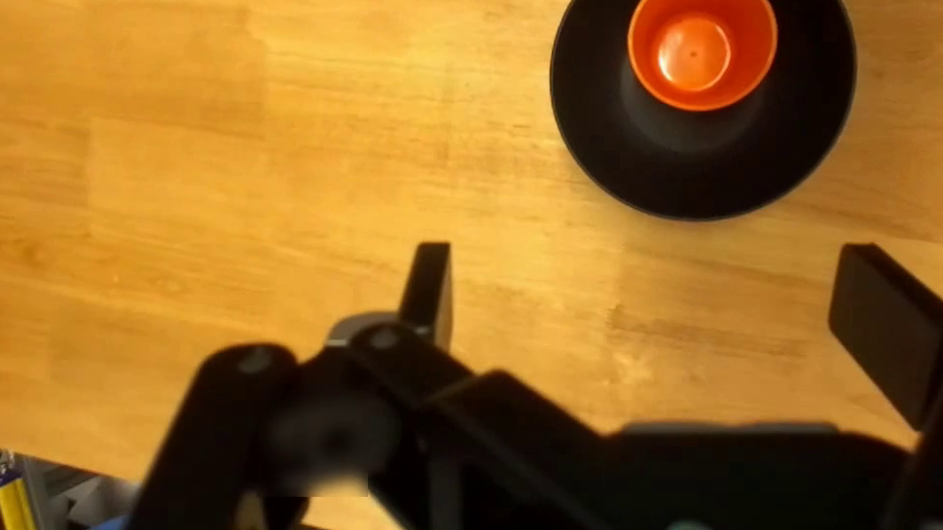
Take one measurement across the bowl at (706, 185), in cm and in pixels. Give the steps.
Actual size ≈ 17.4 cm
Opposite edges: (551, 59), (855, 84)
Size in pixels = sqrt((855 - 551)^2 + (84 - 59)^2) = 305 px
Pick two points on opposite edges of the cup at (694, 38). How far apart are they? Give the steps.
Actual size ≈ 8.8 cm
Opposite edges: (628, 38), (777, 38)
Size in pixels = 777 - 628 = 149 px
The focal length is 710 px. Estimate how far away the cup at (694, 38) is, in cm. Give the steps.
Depth = focal length * actual size / size in pixels = 710 * 8.8 / 149 = 41.9 cm
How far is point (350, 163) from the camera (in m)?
0.538
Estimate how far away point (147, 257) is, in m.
0.584
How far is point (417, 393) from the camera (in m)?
0.099
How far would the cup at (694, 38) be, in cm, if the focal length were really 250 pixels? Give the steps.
Depth = focal length * actual size / size in pixels = 250 * 8.8 / 149 = 14.8 cm
